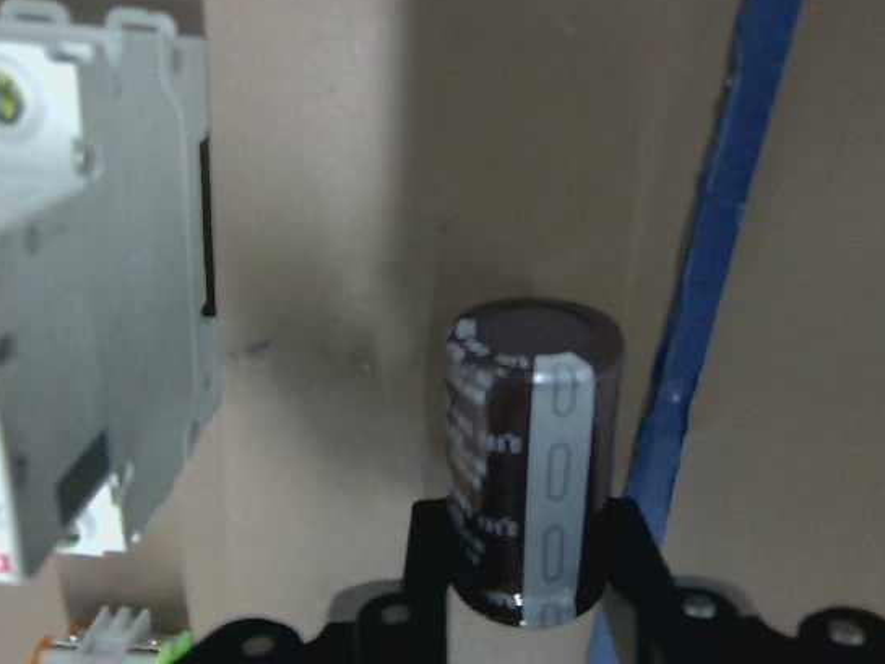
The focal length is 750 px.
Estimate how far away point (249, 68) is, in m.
0.133
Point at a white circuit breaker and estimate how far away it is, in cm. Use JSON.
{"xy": [78, 323], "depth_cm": 9.5}
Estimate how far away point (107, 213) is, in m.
0.101
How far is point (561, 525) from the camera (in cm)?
11.8
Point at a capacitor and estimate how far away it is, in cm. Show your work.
Position in the image: (533, 364)
Edges: (448, 463), (611, 463)
Apparent size = 611 - 448 = 163 px
Actual size ≈ 2.6 cm
Distance from the camera = focal length * actual size / apparent size = 750 * 2.6 / 163 = 12.0 cm
